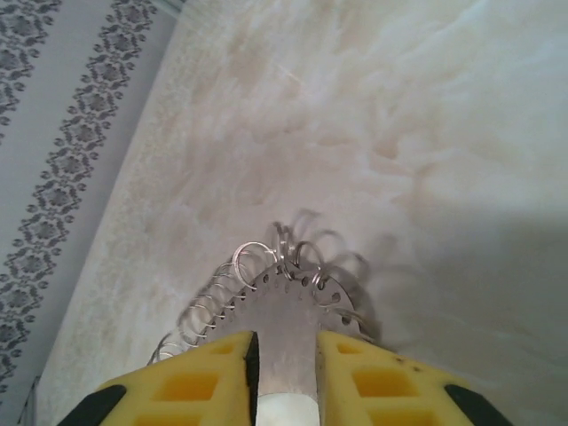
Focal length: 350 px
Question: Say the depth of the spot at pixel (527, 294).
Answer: Roughly 8.5 cm from the viewpoint.

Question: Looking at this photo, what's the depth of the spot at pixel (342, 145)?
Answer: I'd estimate 15.9 cm.

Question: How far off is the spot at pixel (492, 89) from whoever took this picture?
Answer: It's 11.0 cm away.

